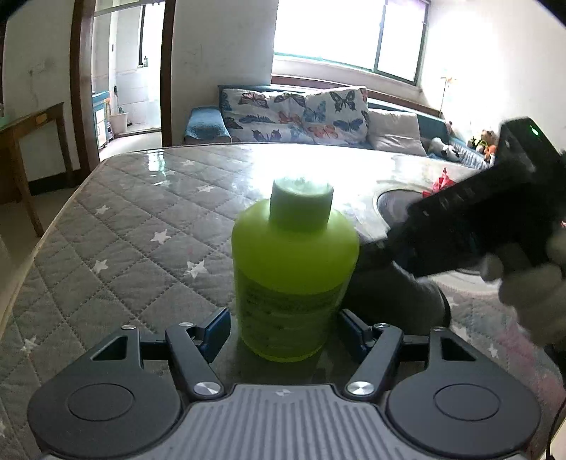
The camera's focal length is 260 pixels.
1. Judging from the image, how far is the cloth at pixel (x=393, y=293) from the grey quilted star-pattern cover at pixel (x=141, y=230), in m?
0.263
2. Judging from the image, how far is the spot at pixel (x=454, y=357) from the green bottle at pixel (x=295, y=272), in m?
0.070
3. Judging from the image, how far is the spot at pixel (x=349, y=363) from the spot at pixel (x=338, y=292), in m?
0.085
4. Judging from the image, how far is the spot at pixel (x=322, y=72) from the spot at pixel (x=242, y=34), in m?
1.139
